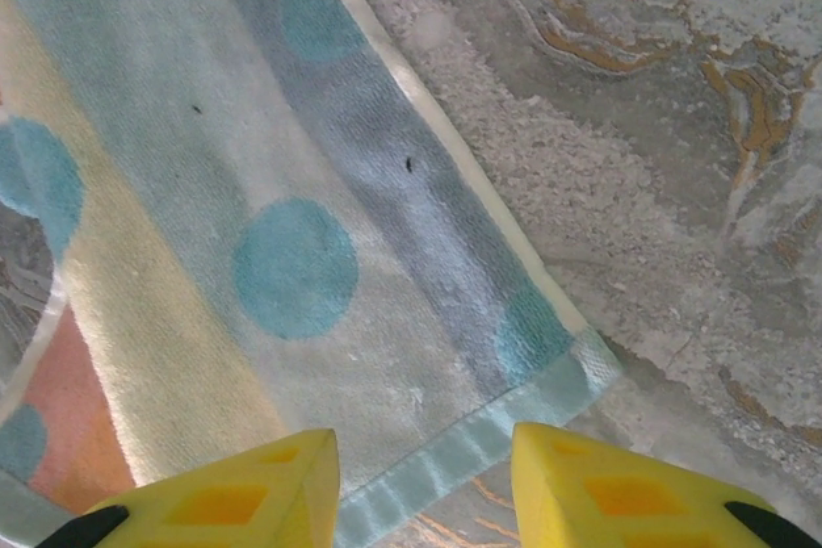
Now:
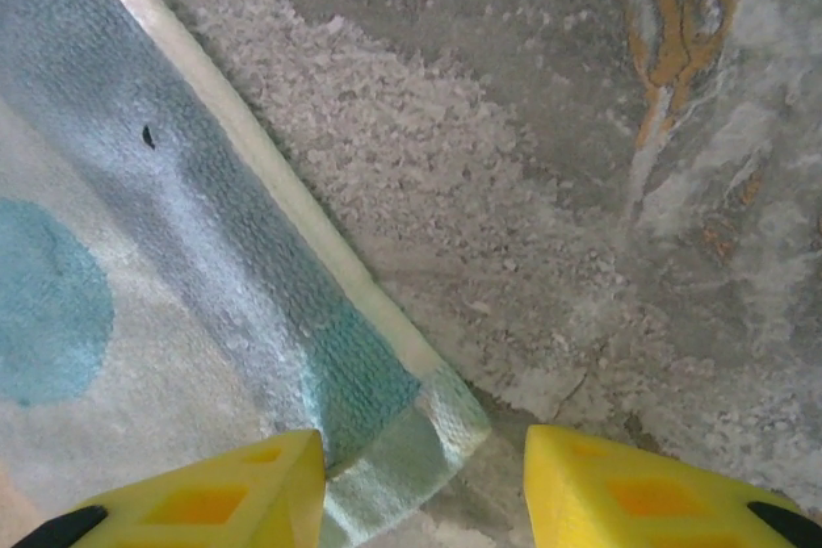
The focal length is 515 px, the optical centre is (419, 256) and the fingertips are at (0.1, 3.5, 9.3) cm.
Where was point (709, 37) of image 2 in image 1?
[783, 122]
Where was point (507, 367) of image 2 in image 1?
[636, 328]
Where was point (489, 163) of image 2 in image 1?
[631, 193]
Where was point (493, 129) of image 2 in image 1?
[635, 171]
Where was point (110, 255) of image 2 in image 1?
[362, 239]
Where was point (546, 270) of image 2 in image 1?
[667, 264]
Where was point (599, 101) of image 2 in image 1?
[708, 158]
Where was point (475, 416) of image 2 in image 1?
[612, 359]
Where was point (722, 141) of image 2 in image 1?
[791, 187]
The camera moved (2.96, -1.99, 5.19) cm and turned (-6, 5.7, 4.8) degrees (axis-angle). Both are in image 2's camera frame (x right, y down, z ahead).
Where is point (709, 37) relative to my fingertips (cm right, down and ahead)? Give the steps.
Same point in image 1: (783, 122)
Lens distortion: small
With the camera's turn undone = (783, 122) rotated by (6, -5.7, -4.8) degrees = (708, 45)
Parallax in y = 45 - 37 = 8 px, too small to triangulate
Depth by eye: about 8.2 cm
Right of the camera = (x - centre x) * depth / focal length = (709 - 419) * 8.2 / 515 = 4.6 cm
Down from the camera = (y - centre y) * depth / focal length = (37 - 256) * 8.2 / 515 = -3.5 cm
Offset = (right, down, depth) - fingertips = (4.6, -3.5, 8.2) - (0.1, 3.5, 9.3) = (4.5, -7.0, -1.1) cm
Would the fingertips close on that exact spot? no
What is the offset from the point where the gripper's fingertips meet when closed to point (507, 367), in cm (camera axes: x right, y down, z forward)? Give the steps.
Same point in image 1: (636, 328)
Lens distortion: small
With the camera's turn undone = (636, 328) rotated by (6, -5.7, -4.8) degrees = (579, 257)
Parallax in y = 257 - 367 = -110 px
Pixels from centre = 257 - 256 = 1 px
Depth = (focal length * move down - pixels from centre * move ahead) / parallax = (515 * (-1.99) - 1 * 5.19) / (-110) = (-1024.85 - 5.19) / (-110) = -1030.04 / (-110) = 9.4 cm
Right of the camera = (x - centre x) * depth / focal length = (507 - 419) * 9.4 / 515 = 1.6 cm
Down from the camera = (y - centre y) * depth / focal length = (367 - 256) * 9.4 / 515 = 2.0 cm
Offset = (right, down, depth) - fingertips = (1.6, 2.0, 9.4) - (0.1, 3.5, 9.3) = (1.5, -1.5, 0.1) cm
Would the fingertips close on that exact spot? maybe
